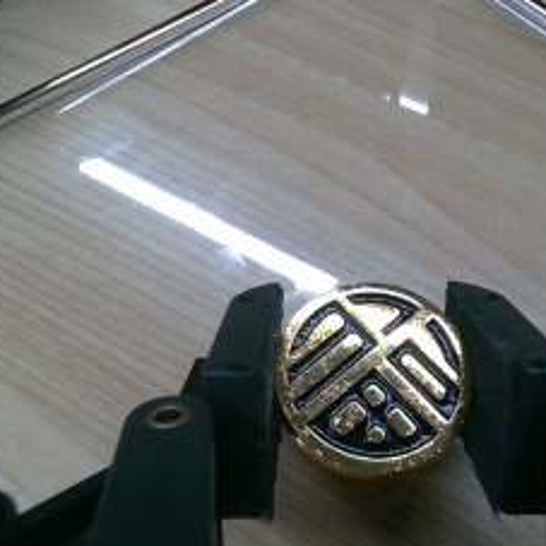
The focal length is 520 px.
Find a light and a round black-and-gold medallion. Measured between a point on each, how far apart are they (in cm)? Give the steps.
Light: at (311, 280), depth ≈ 12.7 cm
Round black-and-gold medallion: at (371, 361), depth ≈ 8.5 cm
Offset in the image plane ≈ 1.7 cm
Depth offset = 12.7 − 8.5 = 4.2 cm
Distance = √(offset in the image plane² + depth offset²) = √(1.7² + 4.2²) = 4.5 cm
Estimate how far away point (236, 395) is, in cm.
7.1
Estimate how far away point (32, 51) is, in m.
0.159
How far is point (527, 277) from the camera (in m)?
0.129
